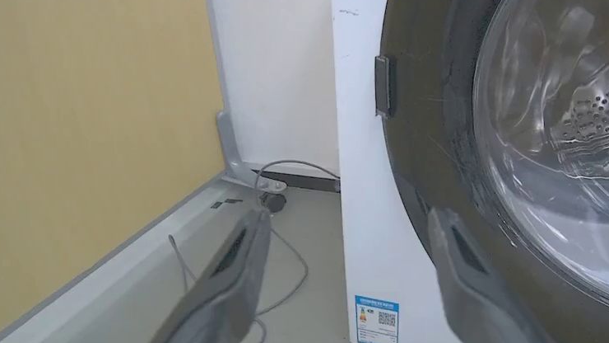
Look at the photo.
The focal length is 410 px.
Which is closer to where the photo was taken from, the surface at (x=262, y=76) or the surface at (x=99, y=120)? Reply in plain English. The surface at (x=99, y=120), I think.
Which is closer to where the photo was taken from, the surface at (x=254, y=75) or the surface at (x=453, y=176)? Reply in plain English. The surface at (x=453, y=176), I think.
distance from camera to the surface at (x=306, y=32), in metres? Reply in plain English. I'd say 1.017 m.
